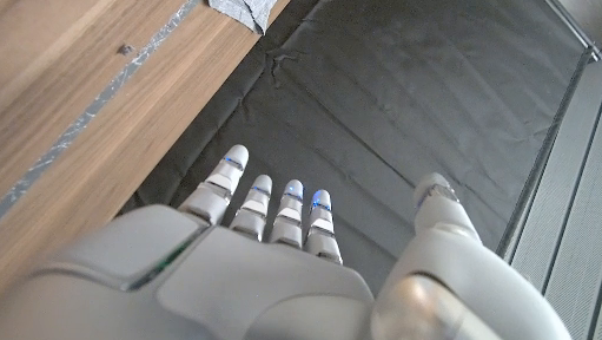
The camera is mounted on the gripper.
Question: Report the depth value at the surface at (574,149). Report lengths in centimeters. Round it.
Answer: 134 cm

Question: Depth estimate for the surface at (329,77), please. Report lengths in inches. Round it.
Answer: 25 in

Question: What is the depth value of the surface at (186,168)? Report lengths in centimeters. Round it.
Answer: 53 cm

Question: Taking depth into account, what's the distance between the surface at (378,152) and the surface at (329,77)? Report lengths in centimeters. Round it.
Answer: 21 cm

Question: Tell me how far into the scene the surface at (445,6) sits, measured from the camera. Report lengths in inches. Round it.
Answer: 29 in

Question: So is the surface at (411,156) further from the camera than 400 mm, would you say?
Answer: Yes

